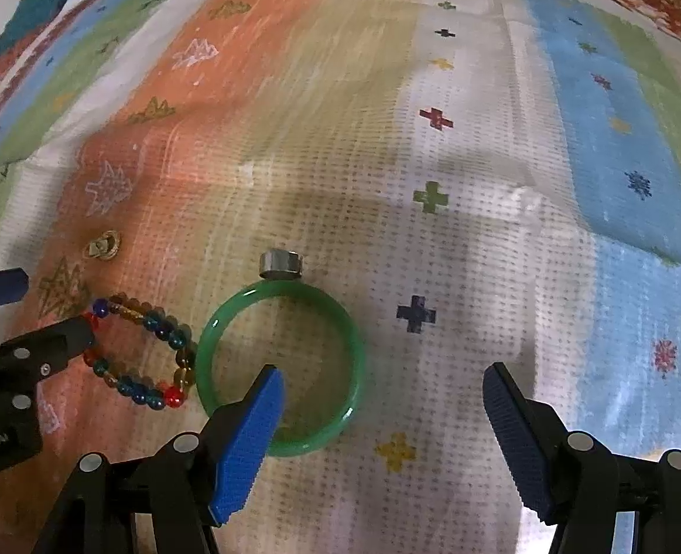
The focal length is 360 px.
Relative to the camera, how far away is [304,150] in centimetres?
17.7

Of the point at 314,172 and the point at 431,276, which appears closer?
the point at 431,276

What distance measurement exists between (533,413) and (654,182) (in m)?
0.210

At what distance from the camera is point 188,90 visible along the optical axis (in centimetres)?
21.1

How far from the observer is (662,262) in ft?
0.469

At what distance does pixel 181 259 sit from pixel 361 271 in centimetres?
8.8

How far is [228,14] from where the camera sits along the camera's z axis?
24.7 centimetres

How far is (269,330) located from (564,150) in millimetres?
191

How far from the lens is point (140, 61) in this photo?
23.3cm

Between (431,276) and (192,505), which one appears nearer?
(192,505)

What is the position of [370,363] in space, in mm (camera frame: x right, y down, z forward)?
(12, 34, 141)

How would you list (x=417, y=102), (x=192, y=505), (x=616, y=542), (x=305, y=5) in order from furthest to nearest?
(x=305, y=5), (x=417, y=102), (x=616, y=542), (x=192, y=505)

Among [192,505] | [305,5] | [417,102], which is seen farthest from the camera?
[305,5]

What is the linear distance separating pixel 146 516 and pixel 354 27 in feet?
1.082

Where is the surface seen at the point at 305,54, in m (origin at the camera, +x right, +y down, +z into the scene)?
(-0.029, -0.154, 0.216)

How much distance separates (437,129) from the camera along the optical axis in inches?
7.09

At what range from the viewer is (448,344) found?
5.51 inches

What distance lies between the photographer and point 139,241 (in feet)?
0.559

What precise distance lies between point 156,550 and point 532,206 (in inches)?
9.58

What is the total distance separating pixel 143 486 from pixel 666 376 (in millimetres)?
224

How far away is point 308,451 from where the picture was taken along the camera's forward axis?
0.423 feet

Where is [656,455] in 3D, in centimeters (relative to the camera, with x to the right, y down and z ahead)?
(15.4, 9.1, 11.1)

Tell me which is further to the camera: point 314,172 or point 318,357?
point 314,172
